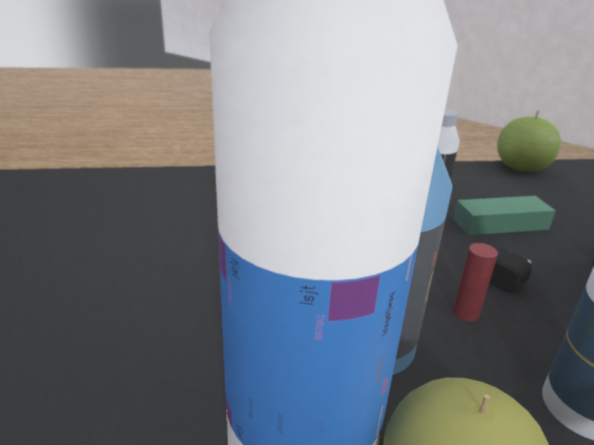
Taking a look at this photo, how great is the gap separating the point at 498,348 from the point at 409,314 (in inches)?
4.05

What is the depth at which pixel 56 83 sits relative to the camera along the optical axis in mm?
3849

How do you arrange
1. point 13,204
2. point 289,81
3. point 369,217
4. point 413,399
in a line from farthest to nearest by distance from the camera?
point 13,204 > point 413,399 > point 369,217 > point 289,81

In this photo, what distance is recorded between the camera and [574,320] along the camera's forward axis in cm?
29.7

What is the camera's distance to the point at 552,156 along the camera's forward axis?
63.7 cm

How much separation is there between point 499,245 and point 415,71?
40.2 cm

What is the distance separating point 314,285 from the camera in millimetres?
176

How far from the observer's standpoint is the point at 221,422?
11.83 inches

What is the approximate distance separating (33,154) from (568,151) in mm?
3116

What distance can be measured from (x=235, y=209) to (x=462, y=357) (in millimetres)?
255

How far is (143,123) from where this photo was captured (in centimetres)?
309.4

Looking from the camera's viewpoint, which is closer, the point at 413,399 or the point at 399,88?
the point at 399,88

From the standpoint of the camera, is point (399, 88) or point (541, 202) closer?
point (399, 88)

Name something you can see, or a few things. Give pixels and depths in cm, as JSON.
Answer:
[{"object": "block", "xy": [503, 215], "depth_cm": 51.1}]

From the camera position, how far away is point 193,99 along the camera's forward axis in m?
3.63

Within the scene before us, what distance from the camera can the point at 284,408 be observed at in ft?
0.69

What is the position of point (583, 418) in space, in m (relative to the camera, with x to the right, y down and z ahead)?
(0.178, 0.122, 0.298)

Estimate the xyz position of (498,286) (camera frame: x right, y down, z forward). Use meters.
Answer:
(0.182, 0.058, 0.433)
